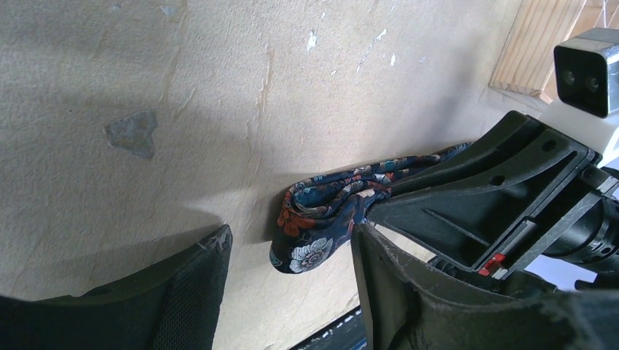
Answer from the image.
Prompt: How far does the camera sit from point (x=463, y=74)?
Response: About 10.8 inches

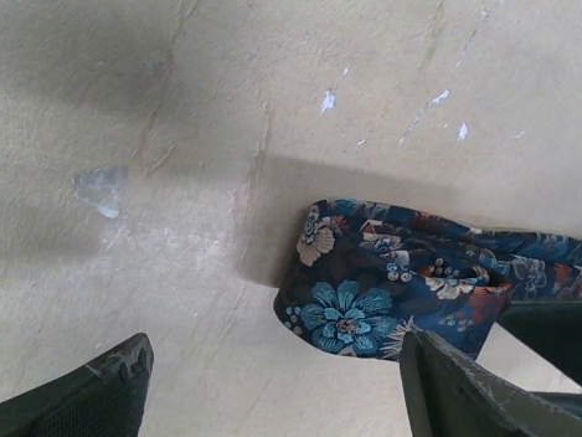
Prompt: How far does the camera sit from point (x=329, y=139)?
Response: About 8.1 inches

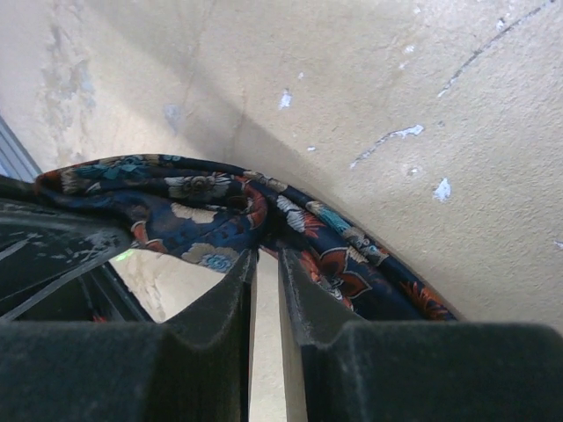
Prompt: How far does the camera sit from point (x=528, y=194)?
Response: About 4.3 inches

